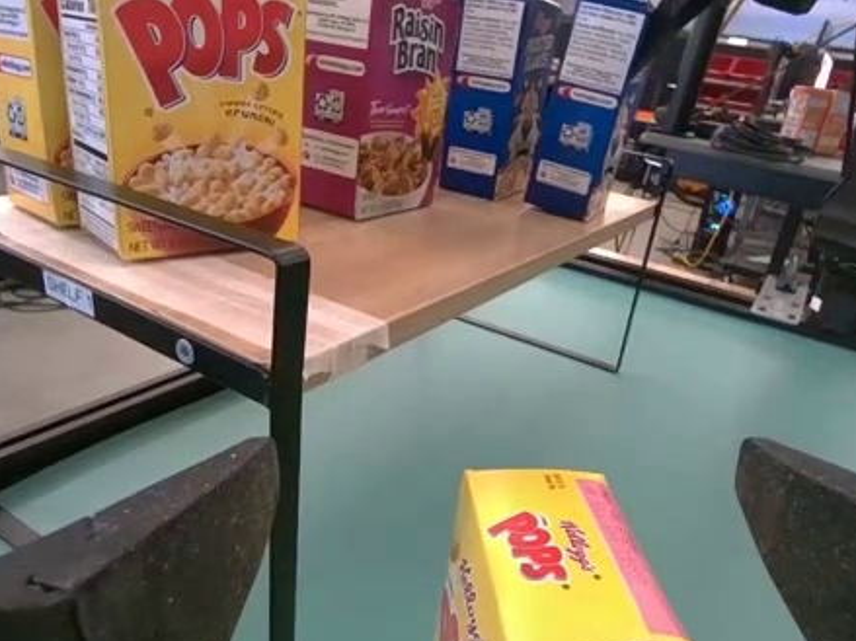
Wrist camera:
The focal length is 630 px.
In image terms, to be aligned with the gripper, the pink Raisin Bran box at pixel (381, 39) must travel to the right.
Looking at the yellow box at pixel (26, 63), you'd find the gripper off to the right in this shot.
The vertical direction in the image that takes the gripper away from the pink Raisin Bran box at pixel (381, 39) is down.
